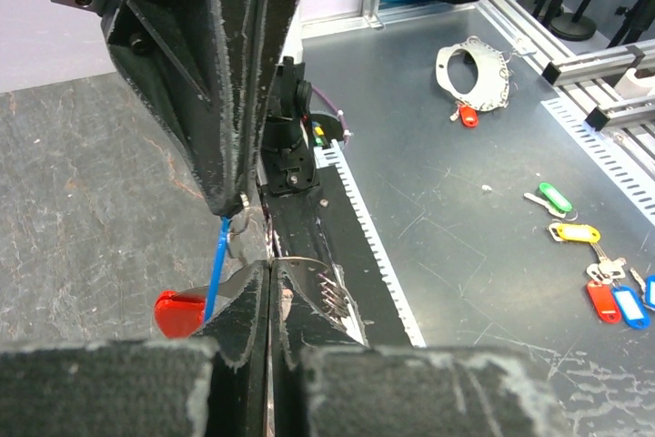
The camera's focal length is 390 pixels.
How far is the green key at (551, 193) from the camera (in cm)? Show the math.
True size ~ 4.8 cm
Edge pixels: (541, 183), (569, 211)
Size in pixels = sqrt((569 - 541)**2 + (211 - 183)**2) = 40 px
Distance from the camera = focal length * true size / size in pixels = 390 * 4.8 / 40 = 46.8 cm
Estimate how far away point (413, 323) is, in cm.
43.4
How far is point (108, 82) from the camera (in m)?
0.706
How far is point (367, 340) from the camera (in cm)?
42.6
